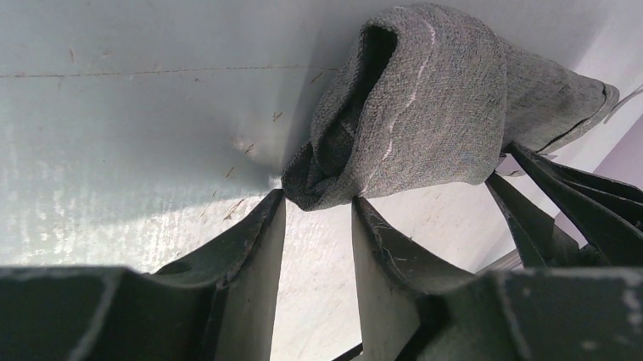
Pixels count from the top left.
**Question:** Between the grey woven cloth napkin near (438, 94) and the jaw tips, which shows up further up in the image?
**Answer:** The grey woven cloth napkin near (438, 94).

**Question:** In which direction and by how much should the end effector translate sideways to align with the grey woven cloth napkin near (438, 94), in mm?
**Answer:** Right: 45 mm.

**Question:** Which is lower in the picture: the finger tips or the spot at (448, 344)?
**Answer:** The spot at (448, 344).

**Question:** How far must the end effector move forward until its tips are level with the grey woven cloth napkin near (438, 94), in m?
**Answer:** 0.023 m.

